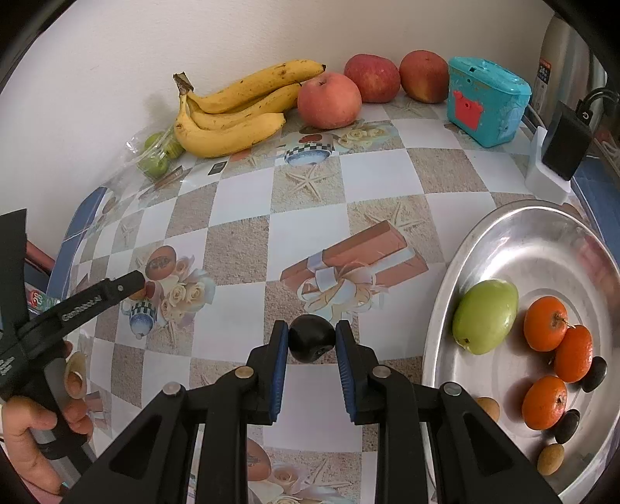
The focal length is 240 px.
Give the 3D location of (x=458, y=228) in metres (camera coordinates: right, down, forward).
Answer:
(0.116, -0.030, 0.157)

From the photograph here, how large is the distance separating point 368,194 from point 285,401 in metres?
0.17

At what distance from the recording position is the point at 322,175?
0.688ft

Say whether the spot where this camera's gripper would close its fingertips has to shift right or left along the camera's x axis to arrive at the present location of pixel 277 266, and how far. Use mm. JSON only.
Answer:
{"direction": "left", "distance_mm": 26}

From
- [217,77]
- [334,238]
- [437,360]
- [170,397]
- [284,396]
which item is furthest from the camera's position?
[217,77]

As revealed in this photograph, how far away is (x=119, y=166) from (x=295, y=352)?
0.51 meters

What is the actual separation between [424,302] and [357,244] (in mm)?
65

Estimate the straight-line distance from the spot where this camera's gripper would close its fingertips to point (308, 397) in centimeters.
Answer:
4.9

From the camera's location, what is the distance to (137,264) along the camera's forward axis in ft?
0.77

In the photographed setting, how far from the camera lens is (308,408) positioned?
13.5 cm

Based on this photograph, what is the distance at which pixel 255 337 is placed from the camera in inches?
6.44

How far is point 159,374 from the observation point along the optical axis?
0.17m

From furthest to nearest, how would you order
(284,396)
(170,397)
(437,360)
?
(284,396)
(437,360)
(170,397)

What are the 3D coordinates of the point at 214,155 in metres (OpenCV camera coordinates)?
(-0.122, -0.143, 0.264)

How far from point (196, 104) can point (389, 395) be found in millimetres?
390

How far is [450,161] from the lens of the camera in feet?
0.60

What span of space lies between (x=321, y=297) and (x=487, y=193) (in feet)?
0.57

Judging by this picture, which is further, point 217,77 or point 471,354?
point 217,77

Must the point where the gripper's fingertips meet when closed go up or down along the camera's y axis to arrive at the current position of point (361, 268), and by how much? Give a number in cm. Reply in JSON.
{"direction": "up", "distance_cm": 3.5}

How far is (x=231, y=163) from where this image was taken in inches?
10.16

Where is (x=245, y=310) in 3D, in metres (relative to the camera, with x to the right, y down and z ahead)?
(-0.049, 0.034, 0.175)

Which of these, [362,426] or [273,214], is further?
[273,214]

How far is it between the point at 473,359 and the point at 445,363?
2.9cm

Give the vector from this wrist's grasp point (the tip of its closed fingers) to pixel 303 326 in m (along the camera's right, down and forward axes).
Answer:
(-0.004, -0.006, -0.010)

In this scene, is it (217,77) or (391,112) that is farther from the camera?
(217,77)

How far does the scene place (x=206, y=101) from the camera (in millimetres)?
250

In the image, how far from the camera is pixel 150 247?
0.780 ft
